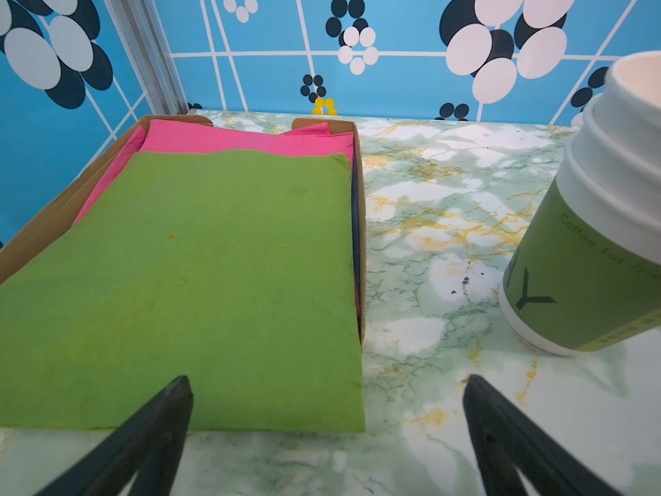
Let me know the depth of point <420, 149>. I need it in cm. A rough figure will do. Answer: 34 centimeters
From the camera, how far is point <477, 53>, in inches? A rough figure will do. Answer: 15 inches
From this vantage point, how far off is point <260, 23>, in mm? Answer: 365 millimeters
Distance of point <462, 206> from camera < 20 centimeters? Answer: No
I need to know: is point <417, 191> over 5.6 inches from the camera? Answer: Yes
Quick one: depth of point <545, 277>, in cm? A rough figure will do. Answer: 16 centimeters
